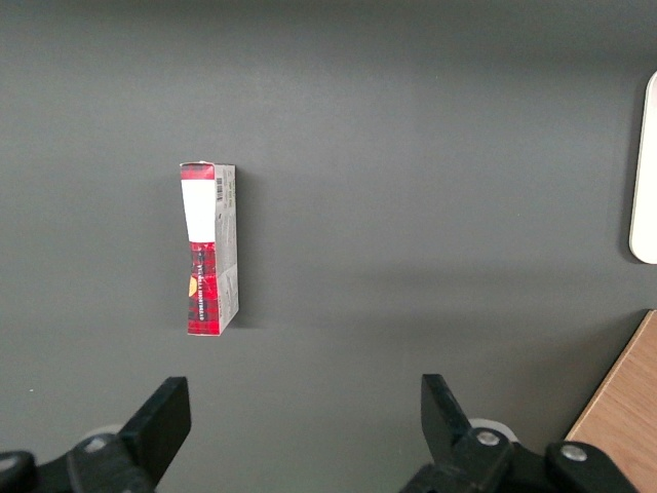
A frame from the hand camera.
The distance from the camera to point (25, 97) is 50.0 centimetres.
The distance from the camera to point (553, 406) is 59.0 centimetres.
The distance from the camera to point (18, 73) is 49.5 centimetres.
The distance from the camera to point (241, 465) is 60.9 centimetres.
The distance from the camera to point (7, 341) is 55.5 centimetres.
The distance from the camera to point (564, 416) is 59.3 centimetres.
